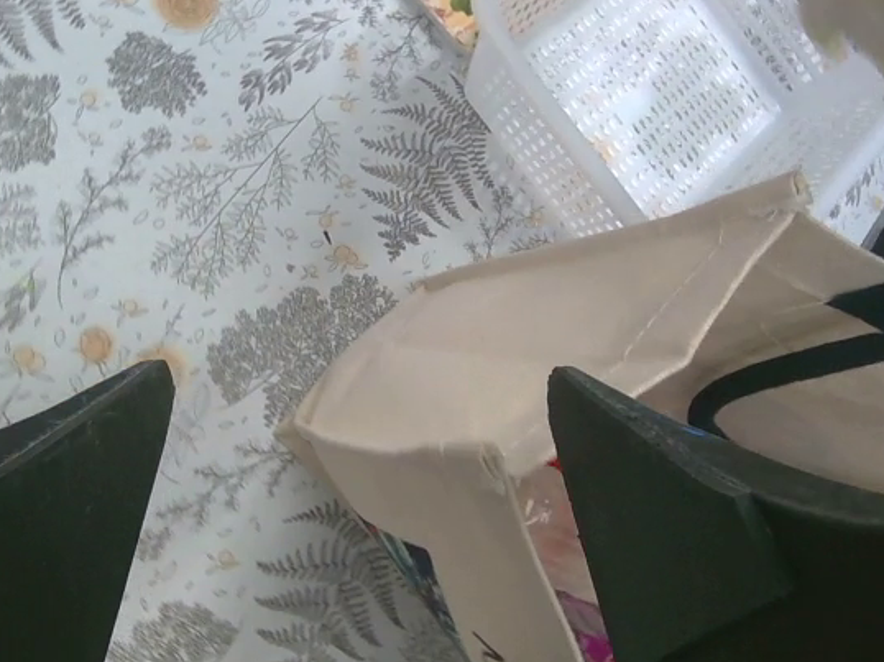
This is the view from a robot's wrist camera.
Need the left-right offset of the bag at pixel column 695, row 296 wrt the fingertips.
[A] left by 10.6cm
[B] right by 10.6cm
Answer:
[B]
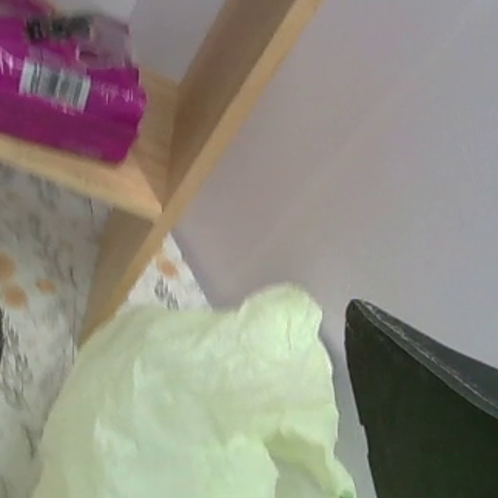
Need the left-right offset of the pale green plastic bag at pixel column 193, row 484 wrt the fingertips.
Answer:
Right by 1.1cm.
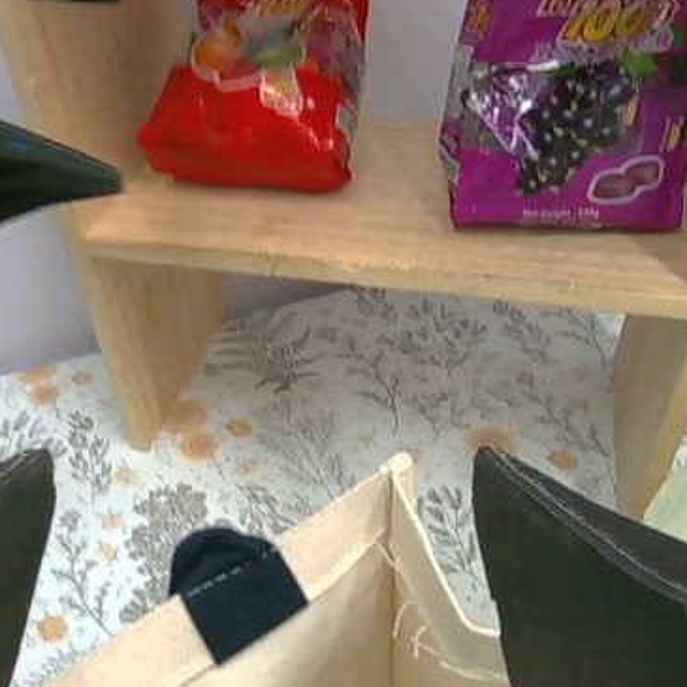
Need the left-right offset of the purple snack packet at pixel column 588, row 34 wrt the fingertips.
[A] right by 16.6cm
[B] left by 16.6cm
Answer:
[A]
